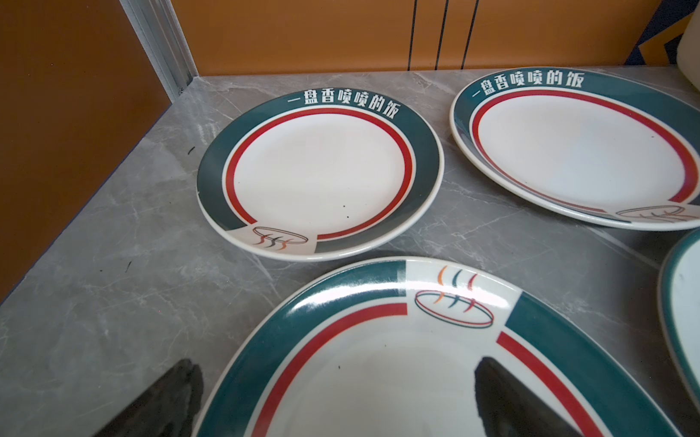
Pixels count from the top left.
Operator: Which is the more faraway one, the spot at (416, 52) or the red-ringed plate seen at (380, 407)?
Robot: That would be the spot at (416, 52).
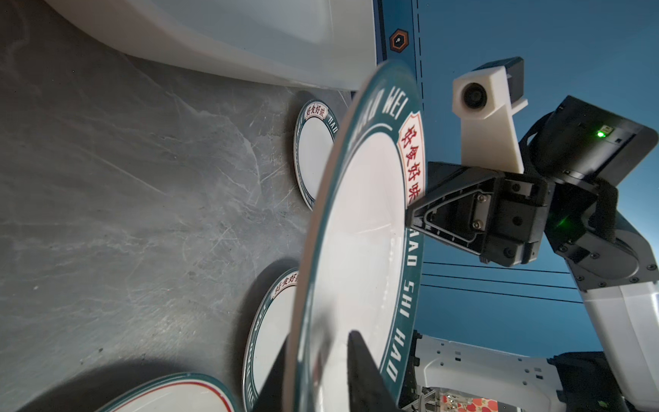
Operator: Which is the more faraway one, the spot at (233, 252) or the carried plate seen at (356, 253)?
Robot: That would be the spot at (233, 252).
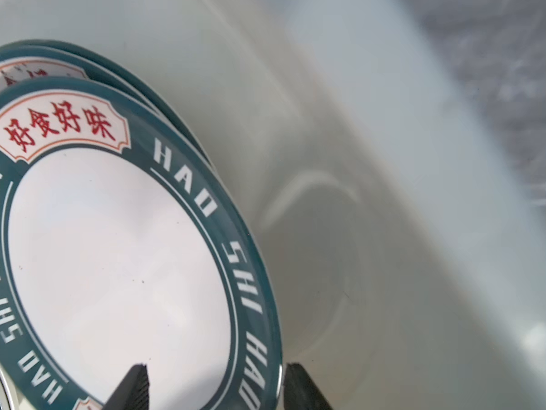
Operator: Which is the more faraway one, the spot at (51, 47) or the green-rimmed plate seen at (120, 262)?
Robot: That would be the green-rimmed plate seen at (120, 262).
